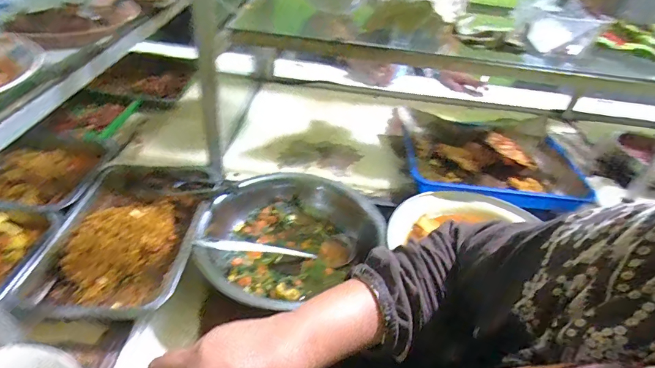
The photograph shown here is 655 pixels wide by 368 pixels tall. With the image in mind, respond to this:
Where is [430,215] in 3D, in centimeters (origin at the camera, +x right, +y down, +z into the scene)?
(19.0, 5.8, 72.2)

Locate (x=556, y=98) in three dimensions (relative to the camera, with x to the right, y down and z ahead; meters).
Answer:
(0.764, -0.287, 1.301)

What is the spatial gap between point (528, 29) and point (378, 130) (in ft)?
1.267

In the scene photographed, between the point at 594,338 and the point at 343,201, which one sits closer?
the point at 594,338

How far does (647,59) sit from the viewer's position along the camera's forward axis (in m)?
0.758

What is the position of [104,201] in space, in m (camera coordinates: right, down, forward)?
(-0.381, 0.030, 0.667)

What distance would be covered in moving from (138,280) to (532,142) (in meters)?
0.864

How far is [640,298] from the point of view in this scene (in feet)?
0.668

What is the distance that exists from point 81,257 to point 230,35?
1.400ft

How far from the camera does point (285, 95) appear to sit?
1.052m

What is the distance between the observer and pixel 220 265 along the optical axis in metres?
0.637

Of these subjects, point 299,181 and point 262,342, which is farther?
point 299,181

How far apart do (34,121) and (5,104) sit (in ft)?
0.131

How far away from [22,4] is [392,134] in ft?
2.504

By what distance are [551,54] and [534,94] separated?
0.634m

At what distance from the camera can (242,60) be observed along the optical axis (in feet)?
3.653

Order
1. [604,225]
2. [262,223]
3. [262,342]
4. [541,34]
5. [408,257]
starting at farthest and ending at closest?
[541,34], [262,223], [408,257], [262,342], [604,225]

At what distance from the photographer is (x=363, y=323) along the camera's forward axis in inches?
12.86

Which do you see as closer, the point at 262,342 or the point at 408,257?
the point at 262,342

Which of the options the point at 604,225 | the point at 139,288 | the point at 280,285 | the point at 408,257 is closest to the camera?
the point at 604,225

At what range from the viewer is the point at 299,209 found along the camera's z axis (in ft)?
2.431

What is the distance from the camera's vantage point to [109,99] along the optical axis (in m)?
0.882

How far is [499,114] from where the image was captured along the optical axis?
110.2 cm
